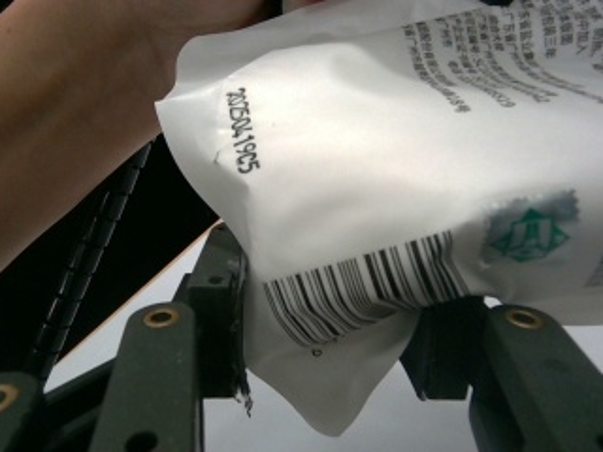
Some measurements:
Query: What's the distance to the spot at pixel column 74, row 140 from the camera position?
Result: I'd estimate 14.9 centimetres.
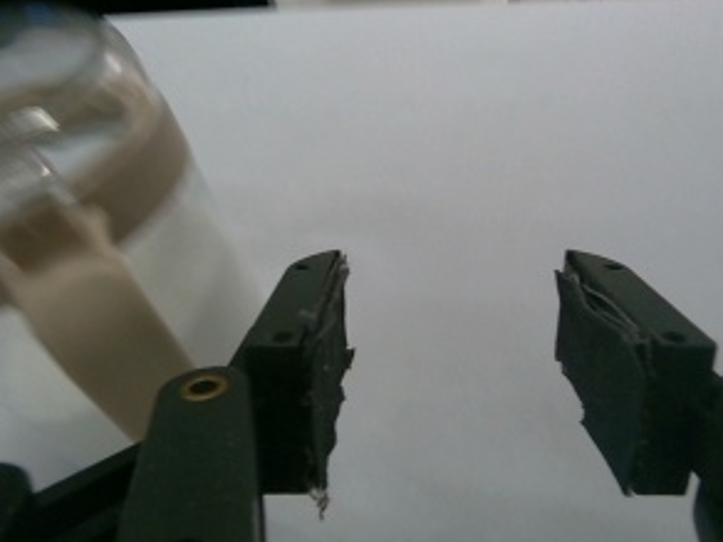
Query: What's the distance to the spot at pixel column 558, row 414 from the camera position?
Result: I'd estimate 15.1 centimetres.
